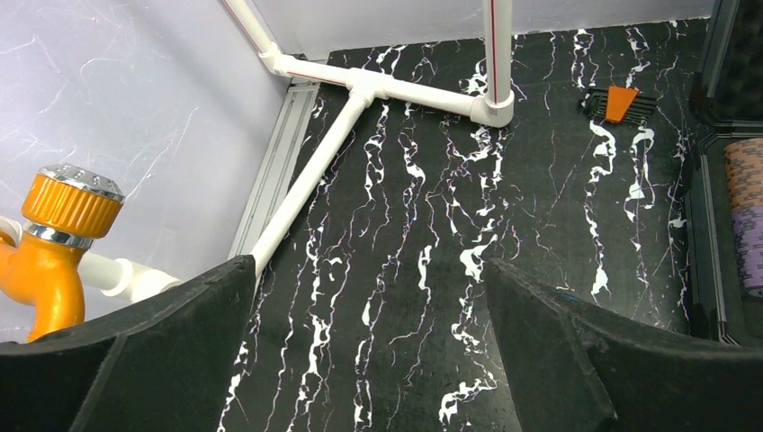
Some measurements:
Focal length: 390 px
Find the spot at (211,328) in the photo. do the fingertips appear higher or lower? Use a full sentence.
The fingertips are higher in the photo.
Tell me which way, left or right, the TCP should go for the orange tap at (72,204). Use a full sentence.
To reach the orange tap at (72,204), the hand has to go left.
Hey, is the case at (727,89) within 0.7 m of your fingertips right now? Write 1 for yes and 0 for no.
1
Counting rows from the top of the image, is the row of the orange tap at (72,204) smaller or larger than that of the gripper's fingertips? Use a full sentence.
The row number is smaller for the orange tap at (72,204).
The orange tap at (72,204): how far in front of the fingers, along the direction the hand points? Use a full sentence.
Measured along the approach axis, the fingertips are short of the orange tap at (72,204) by 40 mm.
